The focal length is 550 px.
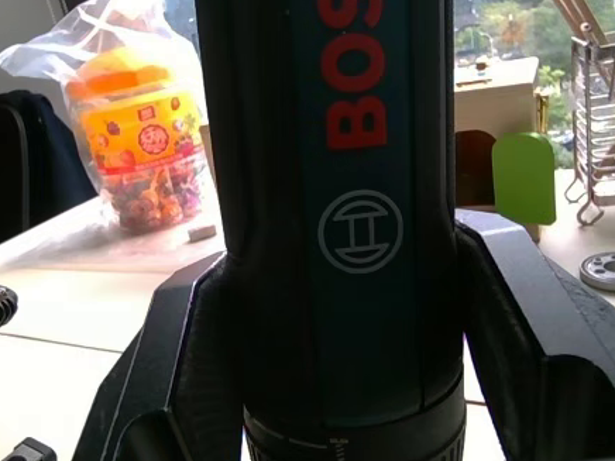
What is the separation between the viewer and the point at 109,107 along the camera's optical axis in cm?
57.7

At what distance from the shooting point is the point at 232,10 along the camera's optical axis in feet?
0.214

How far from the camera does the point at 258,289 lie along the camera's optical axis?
0.077 meters

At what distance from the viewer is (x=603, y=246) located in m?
0.371

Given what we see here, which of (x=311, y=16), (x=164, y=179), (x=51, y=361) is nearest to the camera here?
(x=311, y=16)

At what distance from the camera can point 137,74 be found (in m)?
0.583

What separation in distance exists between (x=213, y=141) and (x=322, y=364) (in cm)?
3.4

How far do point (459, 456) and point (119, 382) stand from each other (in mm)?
61

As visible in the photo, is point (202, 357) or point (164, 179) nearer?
point (202, 357)

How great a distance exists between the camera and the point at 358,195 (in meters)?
0.070

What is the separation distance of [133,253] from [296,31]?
0.535 metres

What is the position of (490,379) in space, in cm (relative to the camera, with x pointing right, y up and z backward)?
(2.4, -1.9, -7.2)

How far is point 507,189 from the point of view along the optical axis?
1.316 ft

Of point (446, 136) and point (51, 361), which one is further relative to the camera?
point (51, 361)

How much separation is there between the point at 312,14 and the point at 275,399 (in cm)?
5.4

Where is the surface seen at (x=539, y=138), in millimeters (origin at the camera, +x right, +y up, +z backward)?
(158, 62, -379)

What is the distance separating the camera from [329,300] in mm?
74

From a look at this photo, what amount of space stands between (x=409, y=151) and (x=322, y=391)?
36 millimetres

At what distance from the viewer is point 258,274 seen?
76mm

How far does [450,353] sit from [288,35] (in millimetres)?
51

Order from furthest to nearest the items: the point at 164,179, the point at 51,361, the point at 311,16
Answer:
the point at 164,179, the point at 51,361, the point at 311,16

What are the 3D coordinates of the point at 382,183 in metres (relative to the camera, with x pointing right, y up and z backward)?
(0.009, 0.006, -0.070)

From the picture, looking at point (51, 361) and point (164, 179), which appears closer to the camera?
point (51, 361)
